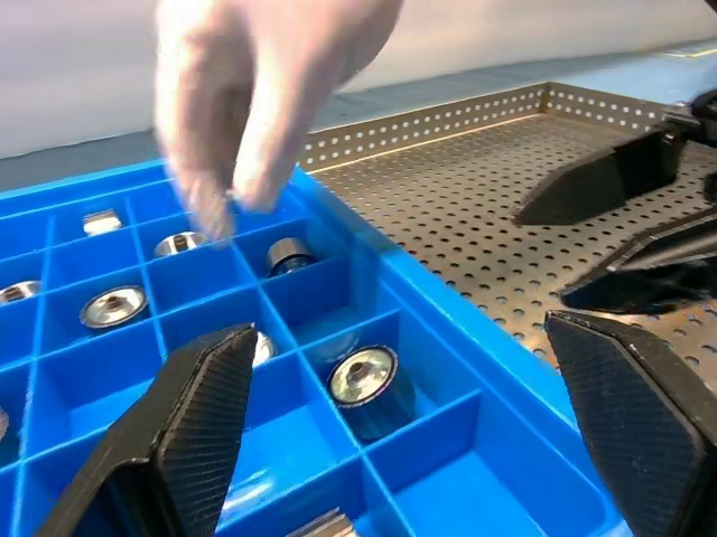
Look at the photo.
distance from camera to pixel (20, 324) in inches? 9.1 inches
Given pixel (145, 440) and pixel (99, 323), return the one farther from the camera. pixel (99, 323)
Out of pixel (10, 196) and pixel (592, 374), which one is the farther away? pixel (10, 196)
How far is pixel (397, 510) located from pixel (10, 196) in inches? 12.9 inches
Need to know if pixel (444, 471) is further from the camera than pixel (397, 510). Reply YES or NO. YES
